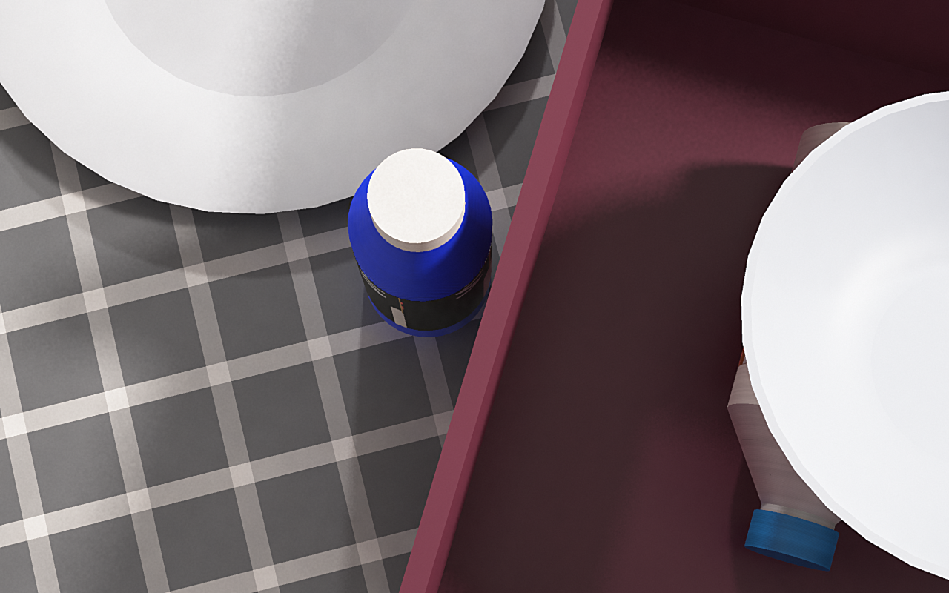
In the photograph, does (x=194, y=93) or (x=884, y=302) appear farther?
(x=194, y=93)

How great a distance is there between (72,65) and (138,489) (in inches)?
6.40

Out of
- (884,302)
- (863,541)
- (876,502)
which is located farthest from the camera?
(863,541)

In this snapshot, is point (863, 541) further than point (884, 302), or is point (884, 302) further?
point (863, 541)

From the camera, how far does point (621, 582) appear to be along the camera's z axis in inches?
24.99

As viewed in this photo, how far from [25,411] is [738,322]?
26.7 centimetres

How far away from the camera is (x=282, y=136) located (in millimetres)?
659

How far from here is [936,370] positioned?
0.57 meters

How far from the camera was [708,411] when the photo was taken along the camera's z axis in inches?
25.44

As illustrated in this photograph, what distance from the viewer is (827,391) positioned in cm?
56.6

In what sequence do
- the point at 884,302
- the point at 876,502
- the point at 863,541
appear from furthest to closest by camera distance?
the point at 863,541, the point at 884,302, the point at 876,502

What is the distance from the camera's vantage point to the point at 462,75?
660 millimetres

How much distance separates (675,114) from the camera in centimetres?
66.8

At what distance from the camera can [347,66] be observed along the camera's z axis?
671 millimetres

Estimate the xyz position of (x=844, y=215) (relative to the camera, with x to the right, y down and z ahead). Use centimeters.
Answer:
(12.2, -2.7, 57.6)

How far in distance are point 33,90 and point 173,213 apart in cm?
6.9

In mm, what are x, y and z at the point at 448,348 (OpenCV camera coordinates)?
(-10, 20, 654)

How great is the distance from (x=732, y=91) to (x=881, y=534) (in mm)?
213

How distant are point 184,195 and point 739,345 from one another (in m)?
0.21

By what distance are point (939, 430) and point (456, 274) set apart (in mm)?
164

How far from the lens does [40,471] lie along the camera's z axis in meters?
0.65

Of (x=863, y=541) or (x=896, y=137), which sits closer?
(x=896, y=137)

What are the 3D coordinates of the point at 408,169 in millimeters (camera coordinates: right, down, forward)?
(-20, -39, 540)
